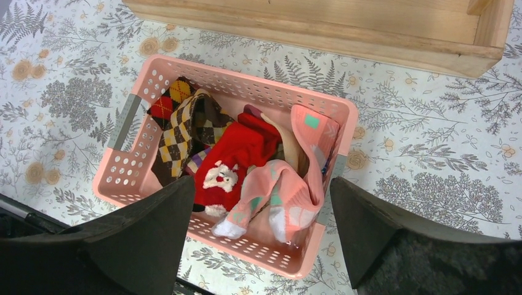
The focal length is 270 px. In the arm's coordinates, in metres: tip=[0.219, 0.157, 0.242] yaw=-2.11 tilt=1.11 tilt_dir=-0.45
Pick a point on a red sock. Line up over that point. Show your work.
Red sock: at (245, 147)
Going straight down, the gripper lands at: (291, 197)
Gap right in the image ≈ -0.061 m
Gap up in the image ≈ 0.067 m
Image right, in the arm's axes = (cos(yaw), sin(yaw)) = (cos(-2.11), sin(-2.11)) = (-0.513, -0.858)
Image up, in the arm's axes = (-sin(yaw), cos(yaw)) = (0.858, -0.513)
Move = gap right × image right + gap up × image up = -0.061 × (-0.513, -0.858) + 0.067 × (0.858, -0.513) = (0.089, 0.018) m
Target = tip + move = (0.219, 0.157) + (0.089, 0.018) = (0.308, 0.175) m
Length of the move = √(0.089² + 0.018²) = 0.091 m
Lined up already (within 0.02 m)? 0.091 ≥ 0.02, so no
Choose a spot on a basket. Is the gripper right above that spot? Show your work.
Basket: at (125, 184)
Going straight down, the gripper lands at: (291, 197)
Gap right in the image ≈ -0.247 m
Gap up in the image ≈ 0.026 m
Image right, in the arm's axes = (cos(yaw), sin(yaw)) = (cos(-2.11), sin(-2.11)) = (-0.513, -0.858)
Image up, in the arm's axes = (-sin(yaw), cos(yaw)) = (0.858, -0.513)
Move = gap right × image right + gap up × image up = -0.247 × (-0.513, -0.858) + 0.026 × (0.858, -0.513) = (0.149, 0.199) m
Target = tip + move = (0.219, 0.157) + (0.149, 0.199) = (0.368, 0.356) m
Length of the move = √(0.149² + 0.199²) = 0.249 m
Lined up (within 0.02 m)? 0.249 ≥ 0.02, so no
